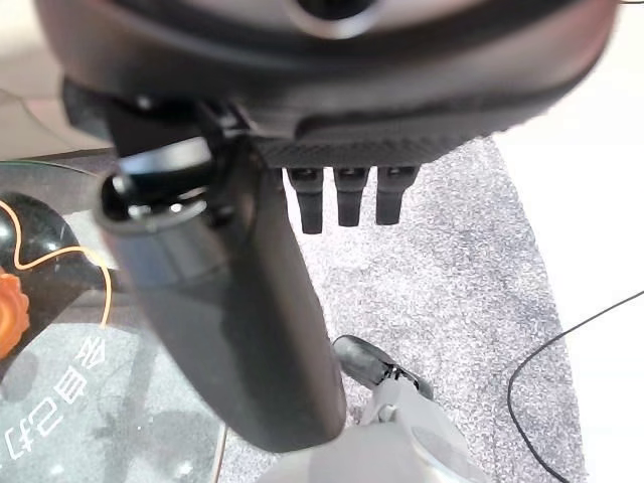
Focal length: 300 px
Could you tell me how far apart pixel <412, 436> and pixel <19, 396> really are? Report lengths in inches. 14 inches
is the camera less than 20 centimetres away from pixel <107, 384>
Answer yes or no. no
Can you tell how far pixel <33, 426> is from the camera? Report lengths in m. 0.27 metres
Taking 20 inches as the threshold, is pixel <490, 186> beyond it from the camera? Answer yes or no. yes
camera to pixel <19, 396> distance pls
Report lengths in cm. 28 centimetres
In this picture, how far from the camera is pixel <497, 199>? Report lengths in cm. 61 centimetres
